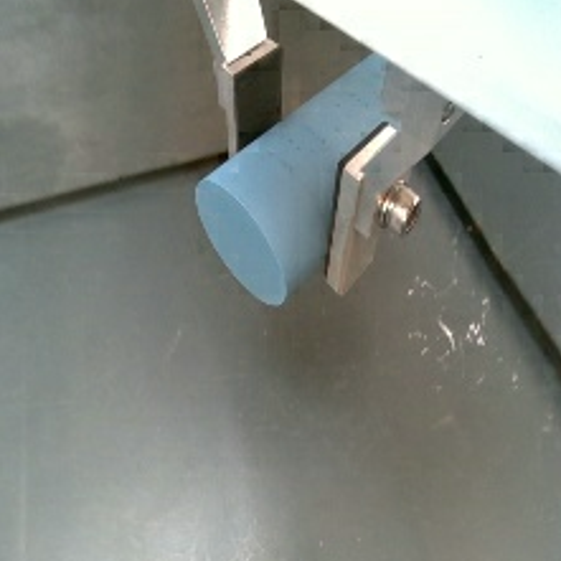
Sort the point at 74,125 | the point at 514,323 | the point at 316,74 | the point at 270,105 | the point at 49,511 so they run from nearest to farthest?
the point at 270,105
the point at 49,511
the point at 514,323
the point at 74,125
the point at 316,74

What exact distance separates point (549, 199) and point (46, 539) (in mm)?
275

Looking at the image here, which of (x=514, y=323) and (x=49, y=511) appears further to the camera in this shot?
(x=514, y=323)

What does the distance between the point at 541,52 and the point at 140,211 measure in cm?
22.8

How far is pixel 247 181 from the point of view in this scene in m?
0.124

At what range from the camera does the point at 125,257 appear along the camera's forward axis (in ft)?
0.768

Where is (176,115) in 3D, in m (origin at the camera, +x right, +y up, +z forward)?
(-0.066, 0.078, 0.252)

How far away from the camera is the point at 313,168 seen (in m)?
0.129

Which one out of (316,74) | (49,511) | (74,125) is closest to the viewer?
(49,511)

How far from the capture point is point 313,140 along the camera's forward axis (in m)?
0.135

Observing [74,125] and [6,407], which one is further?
[74,125]

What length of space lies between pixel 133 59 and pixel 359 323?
0.584 ft

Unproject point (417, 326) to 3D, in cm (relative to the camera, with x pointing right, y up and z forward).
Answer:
(7.4, -1.9, 21.6)

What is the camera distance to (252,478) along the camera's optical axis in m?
0.179

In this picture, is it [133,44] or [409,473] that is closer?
[409,473]

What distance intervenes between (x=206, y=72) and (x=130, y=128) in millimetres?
54

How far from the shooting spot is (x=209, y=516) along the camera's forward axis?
0.171 meters

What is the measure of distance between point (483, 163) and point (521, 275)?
58 mm

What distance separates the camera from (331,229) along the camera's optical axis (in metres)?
0.129

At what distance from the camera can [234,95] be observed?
136mm

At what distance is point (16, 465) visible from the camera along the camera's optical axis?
179 millimetres

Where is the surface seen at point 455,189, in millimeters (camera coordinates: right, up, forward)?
(112, 44, 257)

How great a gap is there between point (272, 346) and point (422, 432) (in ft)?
0.263
